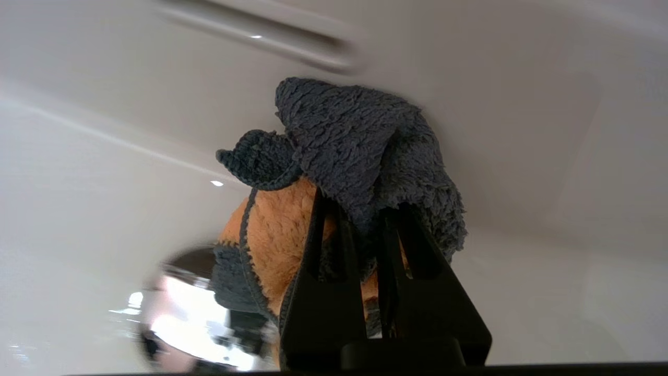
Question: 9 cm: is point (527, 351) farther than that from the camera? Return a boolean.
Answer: true

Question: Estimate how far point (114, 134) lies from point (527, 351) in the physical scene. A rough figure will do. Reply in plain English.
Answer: The 3D distance between point (527, 351) and point (114, 134) comes to 23 cm.

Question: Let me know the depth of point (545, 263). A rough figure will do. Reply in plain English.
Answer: The photo places point (545, 263) at a depth of 16 cm.

